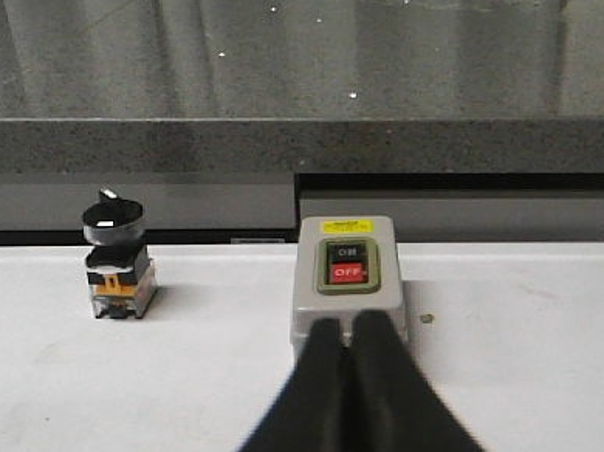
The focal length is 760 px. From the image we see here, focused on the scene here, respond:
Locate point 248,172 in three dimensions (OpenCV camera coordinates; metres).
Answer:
(-0.036, -0.037, 0.522)

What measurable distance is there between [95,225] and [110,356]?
7.4cm

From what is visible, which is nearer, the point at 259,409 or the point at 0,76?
the point at 259,409

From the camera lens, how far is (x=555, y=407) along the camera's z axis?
38.8cm

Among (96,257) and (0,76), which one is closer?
(96,257)

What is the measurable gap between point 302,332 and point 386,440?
1.027 feet

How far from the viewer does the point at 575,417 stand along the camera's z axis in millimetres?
382

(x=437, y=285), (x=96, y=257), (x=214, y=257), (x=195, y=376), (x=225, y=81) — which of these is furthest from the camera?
(x=225, y=81)

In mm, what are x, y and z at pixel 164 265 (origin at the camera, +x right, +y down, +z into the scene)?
(-93, 26, 527)

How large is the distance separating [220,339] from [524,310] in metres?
0.18

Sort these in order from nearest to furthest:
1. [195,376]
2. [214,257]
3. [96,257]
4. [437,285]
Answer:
[195,376] < [96,257] < [437,285] < [214,257]

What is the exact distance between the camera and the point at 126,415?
398 mm

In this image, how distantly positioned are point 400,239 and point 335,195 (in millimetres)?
59

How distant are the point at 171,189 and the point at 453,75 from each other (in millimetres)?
234

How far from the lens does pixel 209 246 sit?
547 millimetres

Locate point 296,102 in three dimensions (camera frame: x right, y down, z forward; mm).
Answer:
(-4, -87, 536)

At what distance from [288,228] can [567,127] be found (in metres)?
0.21

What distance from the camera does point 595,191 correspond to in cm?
52.5

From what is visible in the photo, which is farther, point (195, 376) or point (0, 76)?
point (0, 76)

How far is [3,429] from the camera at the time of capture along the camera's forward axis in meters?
0.39

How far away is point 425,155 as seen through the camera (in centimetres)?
50.6

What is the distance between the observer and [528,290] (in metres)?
0.48

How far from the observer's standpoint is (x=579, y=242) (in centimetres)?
53.8
